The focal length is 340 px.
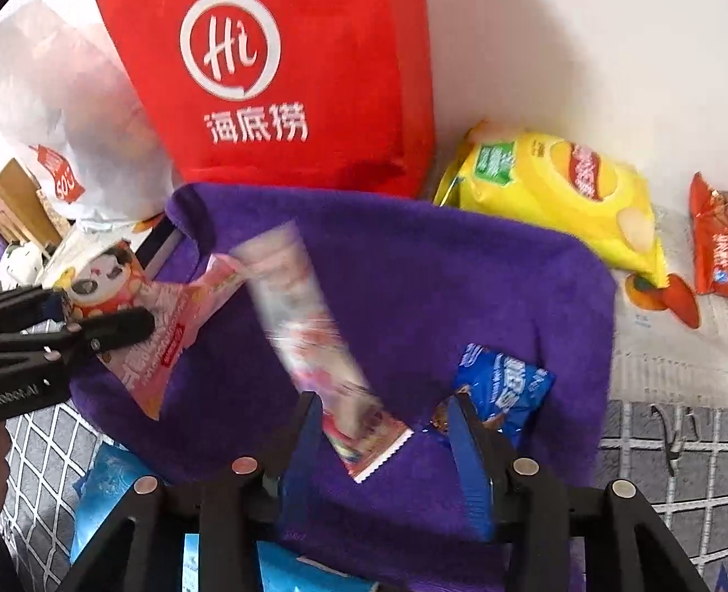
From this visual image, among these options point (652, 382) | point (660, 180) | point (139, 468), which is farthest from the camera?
point (660, 180)

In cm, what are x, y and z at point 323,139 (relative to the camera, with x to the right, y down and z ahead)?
(-2.8, -10.3, 20.9)

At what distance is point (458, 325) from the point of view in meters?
0.19

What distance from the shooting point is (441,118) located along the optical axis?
0.904 feet

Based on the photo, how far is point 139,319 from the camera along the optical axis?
0.482ft

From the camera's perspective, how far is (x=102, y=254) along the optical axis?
0.16 meters

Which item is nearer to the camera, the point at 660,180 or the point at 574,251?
the point at 574,251

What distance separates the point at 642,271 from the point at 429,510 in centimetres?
21.6

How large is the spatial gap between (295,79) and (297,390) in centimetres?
18.6

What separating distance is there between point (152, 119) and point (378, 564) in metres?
0.35

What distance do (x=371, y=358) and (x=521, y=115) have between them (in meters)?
0.24

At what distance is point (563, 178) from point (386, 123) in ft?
0.44

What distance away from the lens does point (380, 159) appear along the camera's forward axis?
209 millimetres

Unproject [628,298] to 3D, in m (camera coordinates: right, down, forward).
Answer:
(0.189, -0.001, 0.192)

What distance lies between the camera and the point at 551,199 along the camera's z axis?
0.20 meters

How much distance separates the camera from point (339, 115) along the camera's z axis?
7.46 inches

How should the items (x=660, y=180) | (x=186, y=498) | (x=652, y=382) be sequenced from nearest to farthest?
(x=186, y=498) → (x=652, y=382) → (x=660, y=180)

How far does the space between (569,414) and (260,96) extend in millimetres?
259

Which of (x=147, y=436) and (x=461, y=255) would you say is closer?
(x=147, y=436)

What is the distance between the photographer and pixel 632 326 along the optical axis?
17.8cm

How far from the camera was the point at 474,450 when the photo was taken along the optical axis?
0.08 meters

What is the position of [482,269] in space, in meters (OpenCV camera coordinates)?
(0.075, -0.018, 0.209)
